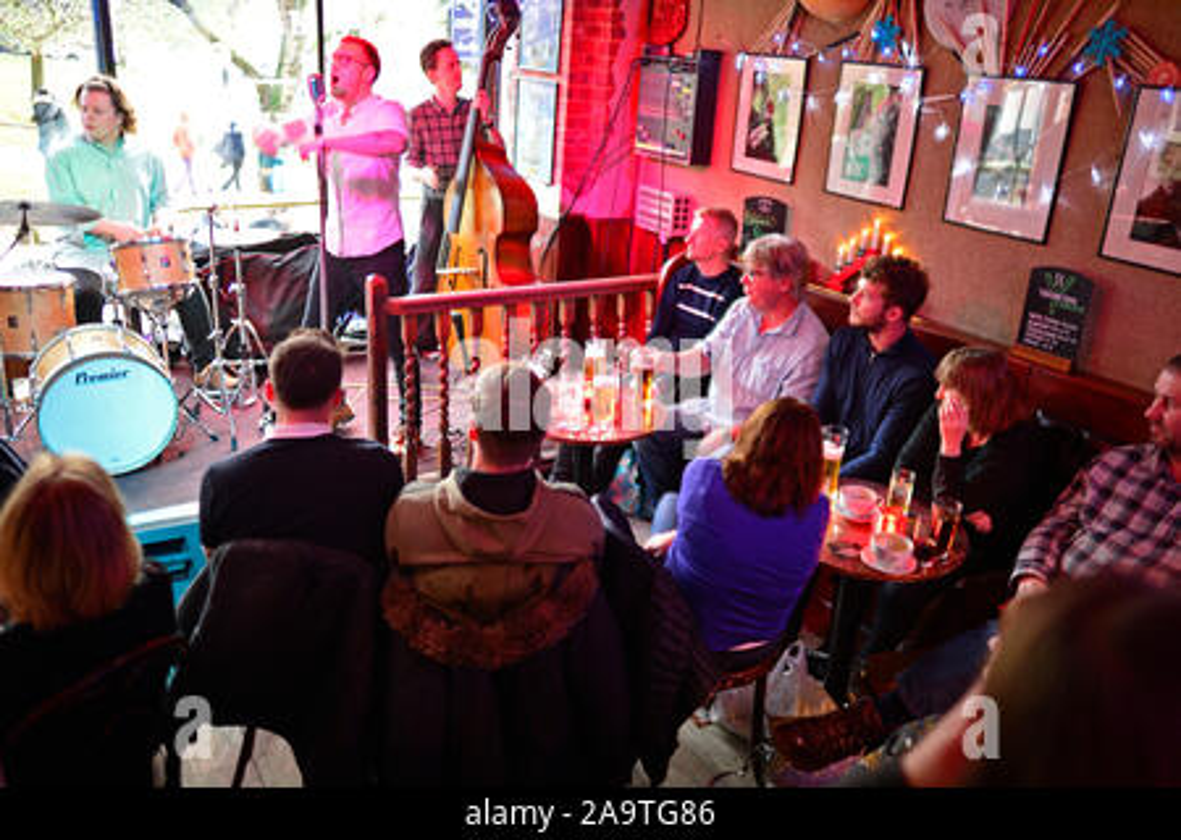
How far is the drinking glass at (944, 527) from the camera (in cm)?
253.5
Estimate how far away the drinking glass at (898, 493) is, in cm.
260.0
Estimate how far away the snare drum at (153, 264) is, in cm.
423.4
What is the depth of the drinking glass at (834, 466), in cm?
273.4
